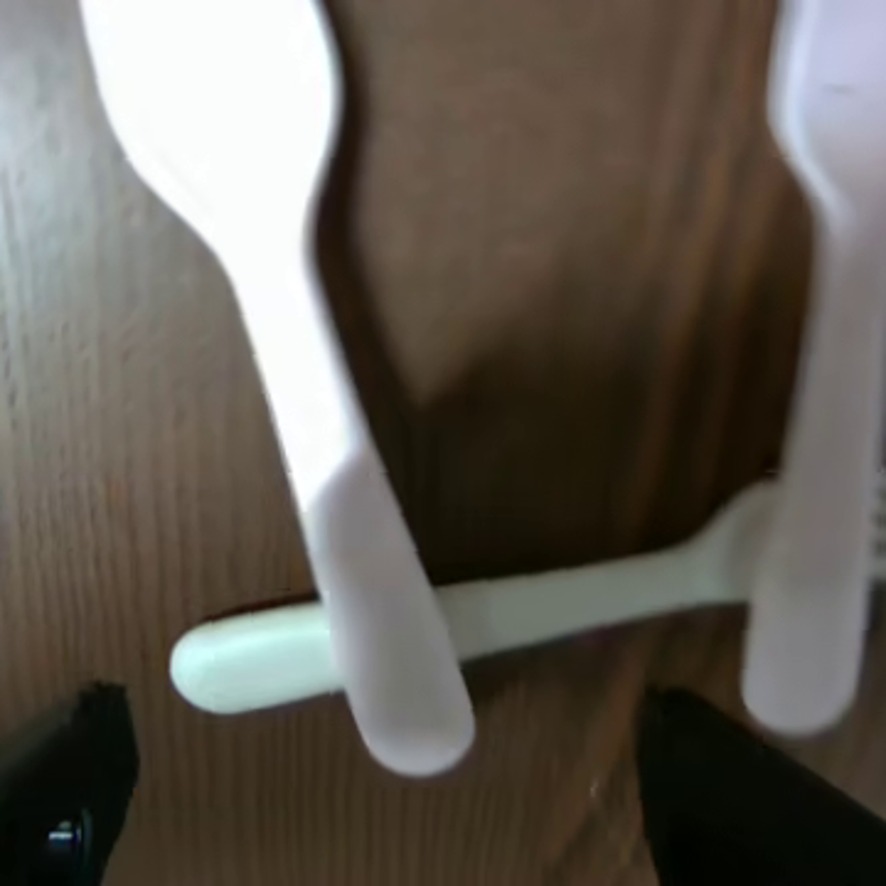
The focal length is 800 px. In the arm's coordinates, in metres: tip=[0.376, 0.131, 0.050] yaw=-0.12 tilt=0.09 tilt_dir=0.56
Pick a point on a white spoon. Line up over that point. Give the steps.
White spoon: at (217, 82)
Going straight down, the gripper lands at: (350, 527)
Gap right in the picture ≈ -0.019 m
Gap up in the picture ≈ 0.071 m
Picture right, in the arm's axes = (cos(yaw), sin(yaw)) = (cos(-0.12), sin(-0.12)) = (0.993, -0.120)
Picture up, in the arm's axes = (-sin(yaw), cos(yaw)) = (0.120, 0.993)
Move = gap right * picture right + gap up * picture up = -0.019 * (0.993, -0.120) + 0.071 * (0.120, 0.993) = (-0.010, 0.073) m
Target = tip + move = (0.376, 0.131) + (-0.010, 0.073) = (0.366, 0.204) m
Distance to move = sqrt((-0.010)^2 + 0.073^2) = 0.074 m
Lined up before the move (within 0.02 m)? 0.074 >= 0.02, so no
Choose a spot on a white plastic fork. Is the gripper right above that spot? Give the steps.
White plastic fork: at (252, 660)
Going straight down, the gripper lands at: (350, 527)
Gap right in the picture ≈ -0.019 m
Gap up in the picture ≈ -0.035 m
Picture right, in the arm's axes = (cos(yaw), sin(yaw)) = (cos(-0.12), sin(-0.12)) = (0.993, -0.120)
Picture up, in the arm's axes = (-sin(yaw), cos(yaw)) = (0.120, 0.993)
Move = gap right * picture right + gap up * picture up = -0.019 * (0.993, -0.120) + (-0.035) * (0.120, 0.993) = (-0.023, -0.032) m
Target = tip + move = (0.376, 0.131) + (-0.023, -0.032) = (0.353, 0.099) m
Distance to move = sqrt((-0.023)^2 + (-0.032)^2) = 0.039 m
Lined up (within 0.02 m)? 0.039 >= 0.02, so no
